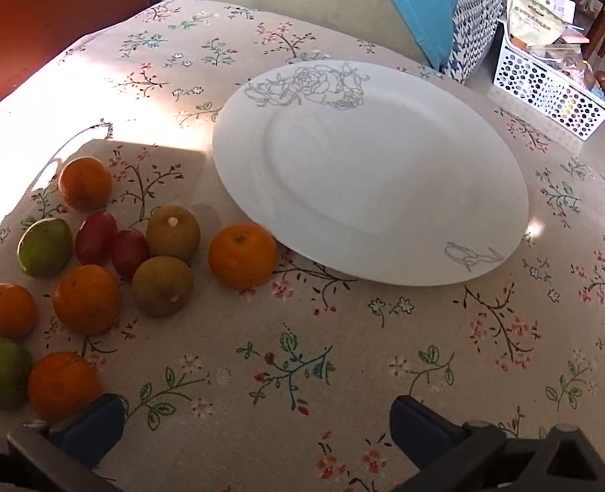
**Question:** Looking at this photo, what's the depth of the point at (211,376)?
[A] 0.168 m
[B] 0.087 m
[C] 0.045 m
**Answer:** A

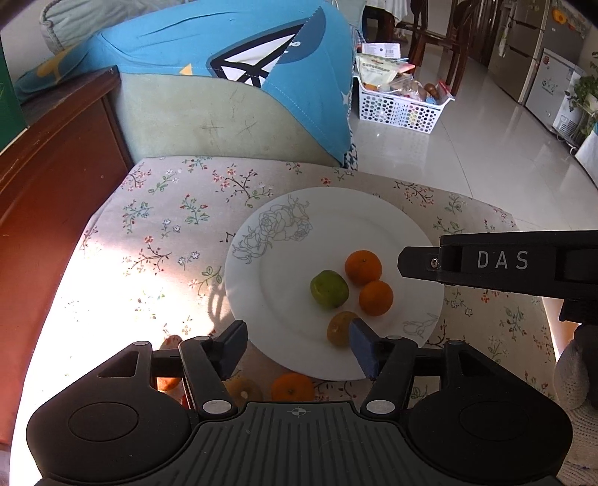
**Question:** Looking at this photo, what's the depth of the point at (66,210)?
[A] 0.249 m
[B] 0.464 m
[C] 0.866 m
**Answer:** A

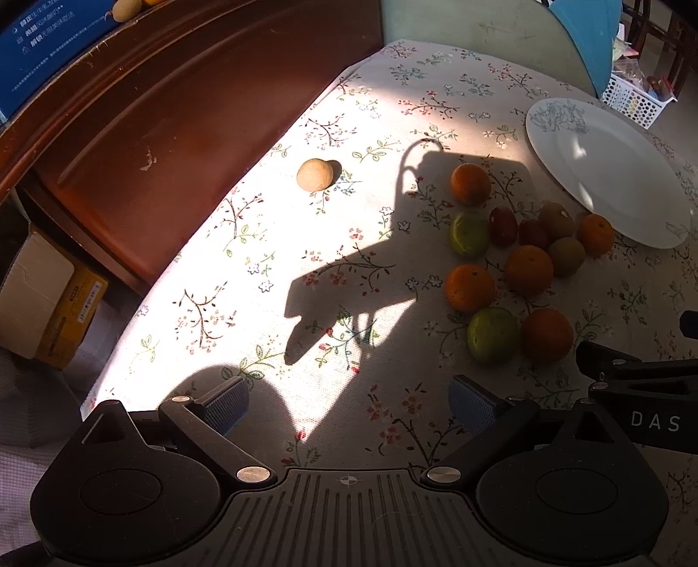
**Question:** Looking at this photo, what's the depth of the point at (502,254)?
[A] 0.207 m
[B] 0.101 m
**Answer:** A

